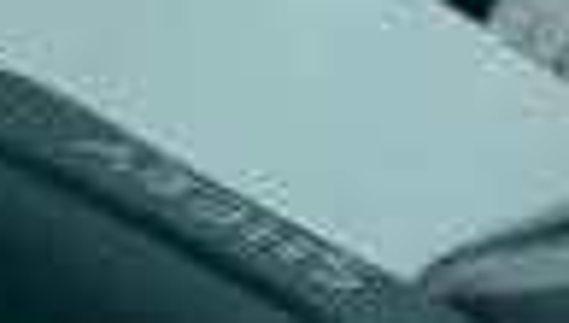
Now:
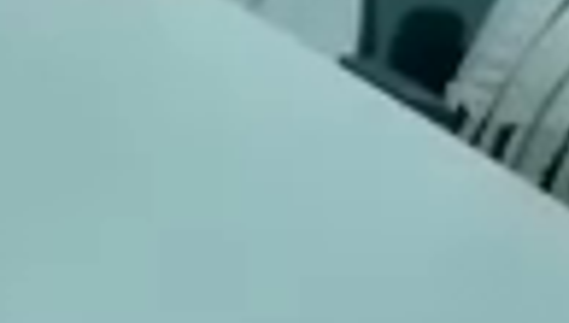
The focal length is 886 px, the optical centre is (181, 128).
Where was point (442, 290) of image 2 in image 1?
[461, 129]
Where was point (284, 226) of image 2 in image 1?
[323, 63]
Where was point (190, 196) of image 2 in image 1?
[241, 31]
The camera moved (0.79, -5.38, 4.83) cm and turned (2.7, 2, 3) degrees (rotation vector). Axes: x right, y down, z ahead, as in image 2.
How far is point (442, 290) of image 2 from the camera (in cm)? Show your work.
Same point in image 1: (461, 129)
Lens distortion: too large to triangulate
Estimated depth ≈ 35.4 cm
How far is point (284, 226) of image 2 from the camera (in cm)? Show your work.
Same point in image 1: (323, 63)
Lens distortion: small
Without the rotation = (323, 63) rotated by (-2.7, -2, -3) degrees = (289, 99)
Disparity in y = 99 - 226 = -127 px
Pixels from centre = 99 - 128 = -29 px
Depth = (focal length × move down - pixels from centre × move ahead) / disparity = (886 × (-5.38) - (-29) × 4.83) / (-127) = (-4766.68 - (-140.07)) / (-127) = -4626.61 / (-127) = 36.4 cm
